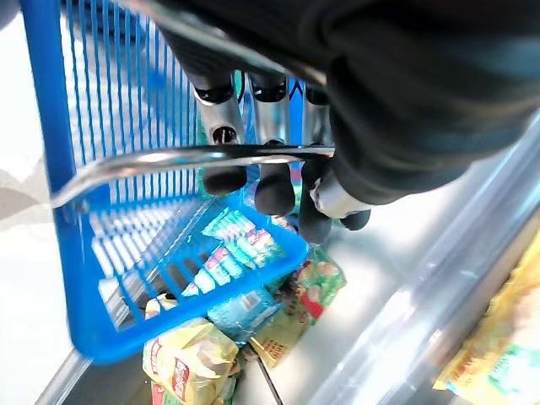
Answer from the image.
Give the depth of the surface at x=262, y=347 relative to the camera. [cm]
about 57.1 cm
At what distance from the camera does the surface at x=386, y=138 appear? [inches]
about 2.4 in
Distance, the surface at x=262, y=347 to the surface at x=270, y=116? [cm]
about 55.2 cm
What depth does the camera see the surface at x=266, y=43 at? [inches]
about 2.5 in
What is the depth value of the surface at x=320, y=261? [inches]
about 22.3 in
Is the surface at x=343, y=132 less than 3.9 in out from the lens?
yep
